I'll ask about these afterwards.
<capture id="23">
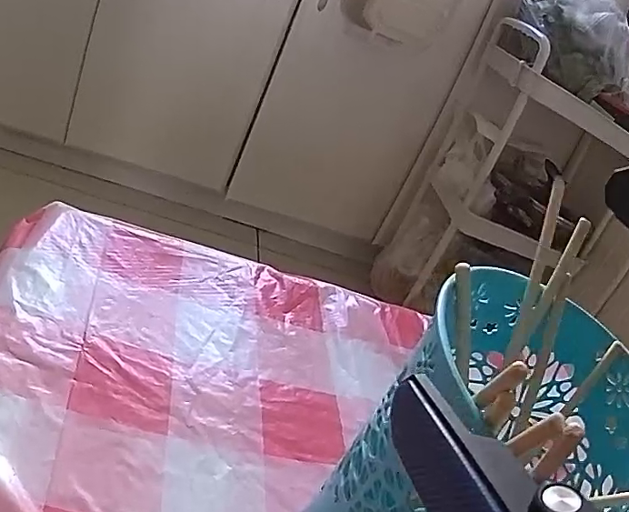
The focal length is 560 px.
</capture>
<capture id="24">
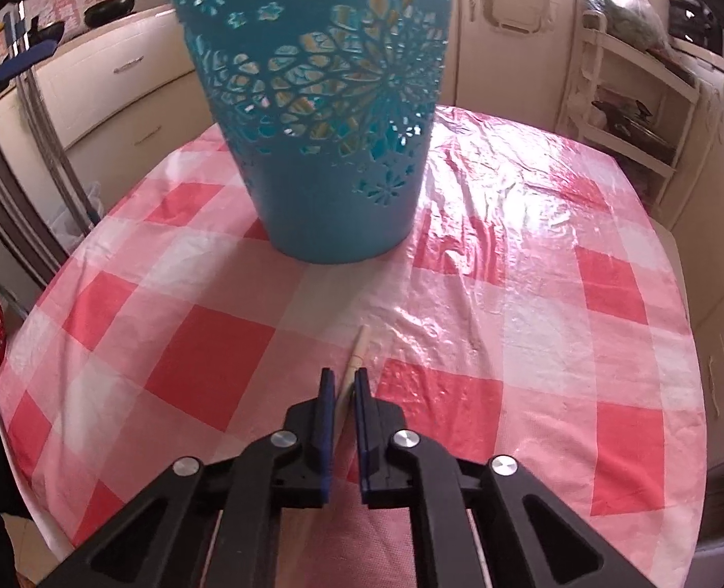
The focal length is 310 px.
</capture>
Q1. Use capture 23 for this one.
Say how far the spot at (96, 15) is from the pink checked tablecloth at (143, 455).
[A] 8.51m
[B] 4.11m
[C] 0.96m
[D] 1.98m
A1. C

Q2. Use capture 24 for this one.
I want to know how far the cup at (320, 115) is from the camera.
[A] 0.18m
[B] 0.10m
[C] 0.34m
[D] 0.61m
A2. B

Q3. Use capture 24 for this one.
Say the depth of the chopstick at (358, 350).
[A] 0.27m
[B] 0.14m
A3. B

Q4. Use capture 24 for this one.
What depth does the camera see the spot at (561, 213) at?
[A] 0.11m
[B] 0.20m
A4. B

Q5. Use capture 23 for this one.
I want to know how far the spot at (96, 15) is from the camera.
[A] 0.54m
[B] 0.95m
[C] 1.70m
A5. B

